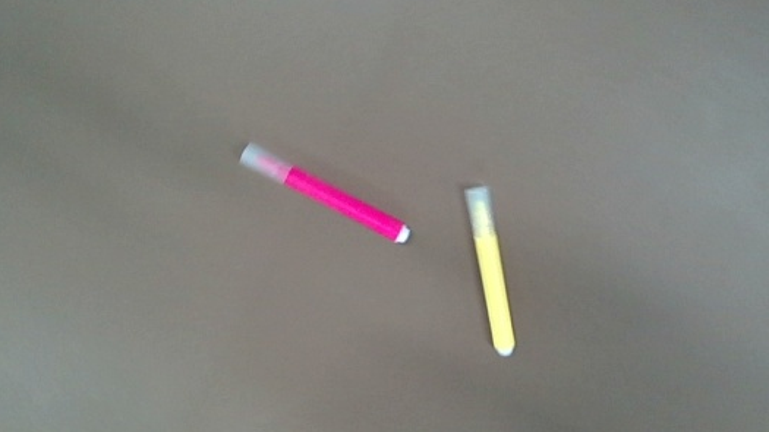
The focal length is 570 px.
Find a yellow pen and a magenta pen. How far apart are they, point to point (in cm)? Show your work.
Yellow pen: pixel (476, 196), depth ≈ 39.9 cm
Magenta pen: pixel (255, 157), depth ≈ 41.3 cm
Gap across the image ≈ 16.1 cm
Depth gap = 41.3 - 39.9 = 1.4 cm
Straight-line distance = sqrt(gap across the image^2 + depth gap^2) = sqrt(16.1^2 + 1.4^2) = 16.2 cm
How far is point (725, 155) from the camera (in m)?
0.37
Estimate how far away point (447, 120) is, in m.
0.39
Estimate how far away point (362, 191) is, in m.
0.41
